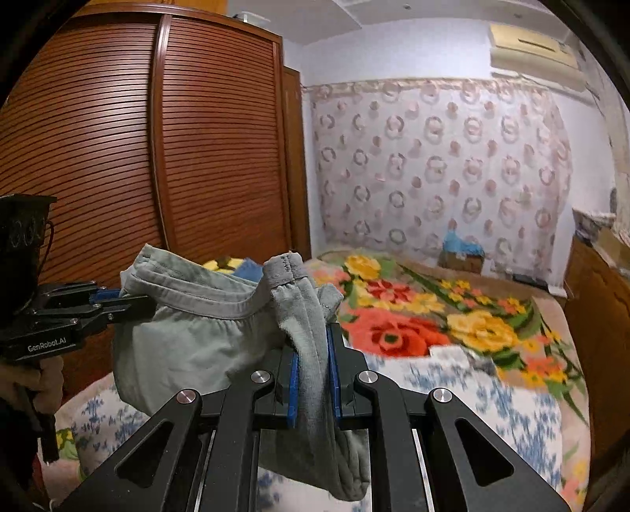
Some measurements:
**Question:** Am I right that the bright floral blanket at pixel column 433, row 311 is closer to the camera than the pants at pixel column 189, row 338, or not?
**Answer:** nope

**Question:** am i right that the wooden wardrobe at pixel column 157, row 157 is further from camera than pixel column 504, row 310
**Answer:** nope

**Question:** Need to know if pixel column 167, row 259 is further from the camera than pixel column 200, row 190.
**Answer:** nope

